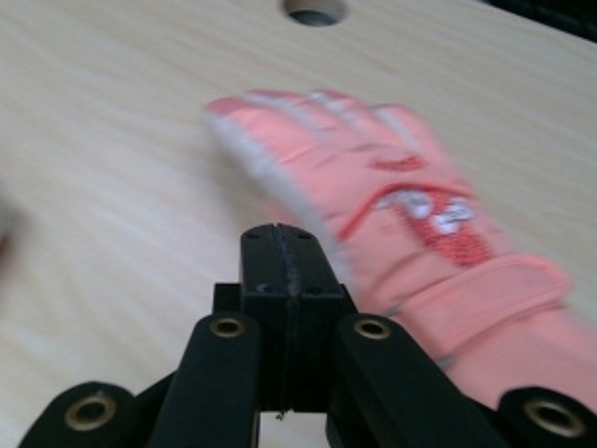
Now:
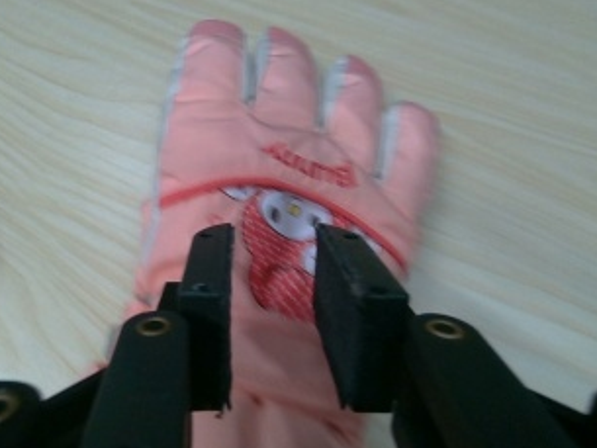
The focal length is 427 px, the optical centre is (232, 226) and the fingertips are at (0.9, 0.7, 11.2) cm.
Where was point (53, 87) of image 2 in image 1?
[97, 99]
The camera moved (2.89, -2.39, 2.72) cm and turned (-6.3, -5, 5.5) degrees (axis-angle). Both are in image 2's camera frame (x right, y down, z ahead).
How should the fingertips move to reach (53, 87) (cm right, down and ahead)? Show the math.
Match in image 1: (97, 99)
Lens distortion: small
Corrected for the turn = (97, 99) rotated by (6.3, 5, -5.5) degrees = (119, 62)
Shift in x = 119 - 53 = 66 px
Pixels from centre = 119 - 232 = -113 px
Depth = (focal length * move right - pixels from centre * move ahead) / shift = (427 * 2.89 - (-113) * 2.72) / 66 = (1234.03 - (-307.36)) / 66 = 1541.39 / 66 = 23.4 cm
Right of the camera = (x - centre x) * depth / focal length = (53 - 232) * 23.4 / 427 = -9.8 cm
Down from the camera = (y - centre y) * depth / focal length = (87 - 226) * 23.4 / 427 = -7.6 cm
Offset = (right, down, depth) - fingertips = (-9.8, -7.6, 23.4) - (0.9, 0.7, 11.2) = (-10.7, -8.3, 12.2) cm
Between the fingers? no
